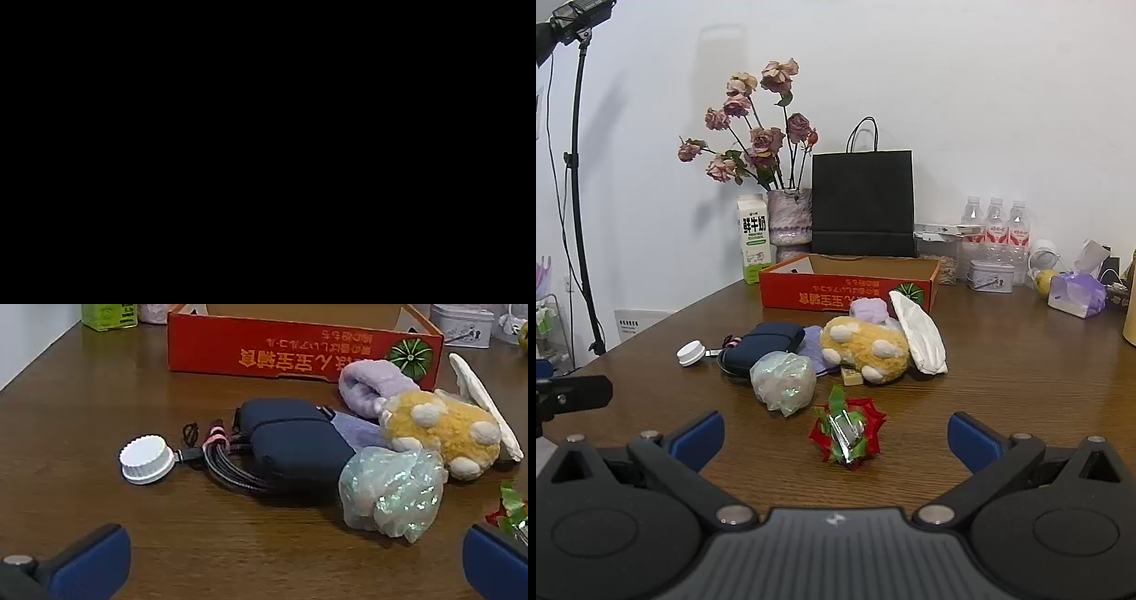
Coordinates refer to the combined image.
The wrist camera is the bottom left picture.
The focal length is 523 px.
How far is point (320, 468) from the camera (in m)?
0.34
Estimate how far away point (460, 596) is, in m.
0.28
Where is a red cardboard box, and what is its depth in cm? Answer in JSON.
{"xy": [301, 347], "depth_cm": 59.6}
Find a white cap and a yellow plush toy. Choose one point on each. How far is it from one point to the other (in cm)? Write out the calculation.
White cap: pixel (145, 460), depth: about 36.4 cm
Yellow plush toy: pixel (444, 430), depth: about 39.7 cm
Offset in the image plane: about 22.6 cm
Depth offset = 39.7 - 36.4 = 3.3 cm
Total distance = sqrt(offset in the image plane^2 + depth offset^2) = sqrt(22.6^2 + 3.3^2) = 22.8 cm
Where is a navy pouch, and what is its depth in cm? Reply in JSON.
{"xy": [293, 441], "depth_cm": 37.0}
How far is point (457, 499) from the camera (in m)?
0.39
